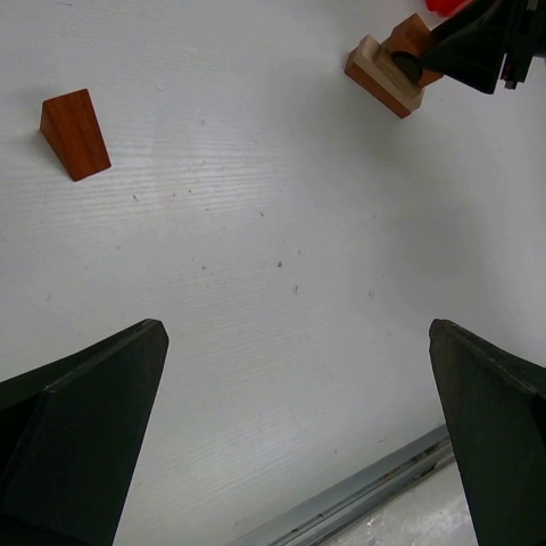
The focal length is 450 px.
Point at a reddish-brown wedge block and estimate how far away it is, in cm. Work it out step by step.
Position in the image: (74, 133)
Edges: (59, 95), (85, 178)
Apparent size = √((85 − 59)² + (178 − 95)²) = 87 px
True size ≈ 5.7 cm
Depth = focal length × true size ÷ apparent size = 450 × 5.7 ÷ 87 = 29.5 cm
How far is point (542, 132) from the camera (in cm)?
68.4
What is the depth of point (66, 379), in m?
0.094
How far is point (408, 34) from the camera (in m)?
0.420
